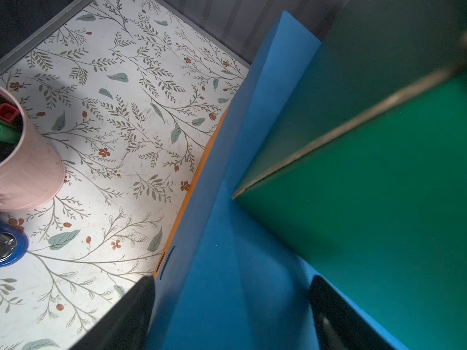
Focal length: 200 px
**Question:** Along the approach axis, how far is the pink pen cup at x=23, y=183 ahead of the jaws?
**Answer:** Roughly 4.0 inches.

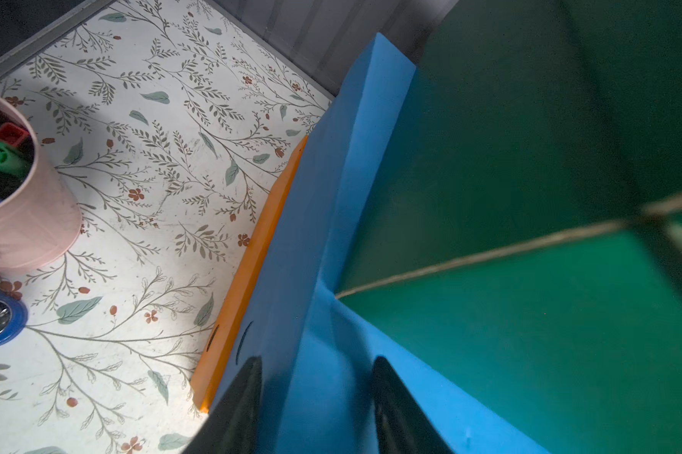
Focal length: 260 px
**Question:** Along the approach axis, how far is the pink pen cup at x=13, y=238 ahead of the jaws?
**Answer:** Roughly 3.6 inches.

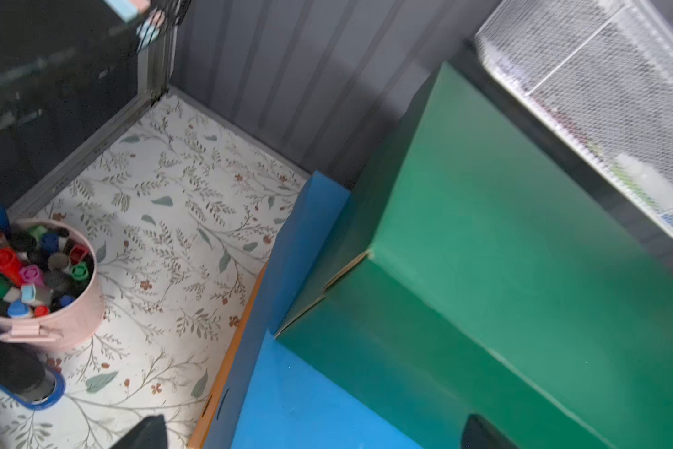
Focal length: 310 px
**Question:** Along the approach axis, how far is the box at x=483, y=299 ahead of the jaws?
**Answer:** Roughly 2.3 inches.

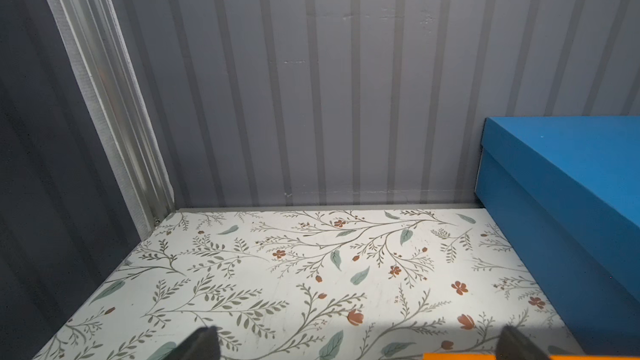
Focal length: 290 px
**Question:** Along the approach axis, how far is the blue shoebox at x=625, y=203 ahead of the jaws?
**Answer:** Roughly 5.0 inches.

